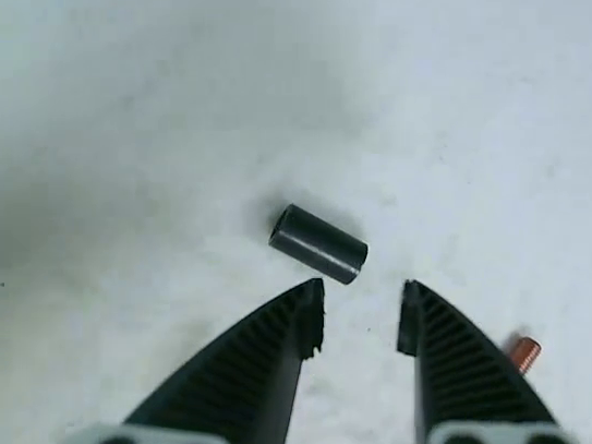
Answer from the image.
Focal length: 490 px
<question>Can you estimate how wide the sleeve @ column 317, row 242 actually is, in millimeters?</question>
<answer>Probably around 17 mm.</answer>
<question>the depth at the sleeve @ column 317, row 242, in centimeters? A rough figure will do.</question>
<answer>Close to 17 cm.</answer>
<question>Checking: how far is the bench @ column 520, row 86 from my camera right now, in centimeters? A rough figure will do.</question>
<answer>22 cm, roughly.</answer>
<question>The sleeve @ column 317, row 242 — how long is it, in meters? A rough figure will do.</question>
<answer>Roughly 0.03 m at its longest.</answer>
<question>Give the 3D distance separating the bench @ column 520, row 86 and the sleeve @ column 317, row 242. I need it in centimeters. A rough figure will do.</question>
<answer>Straight line: 12 cm.</answer>
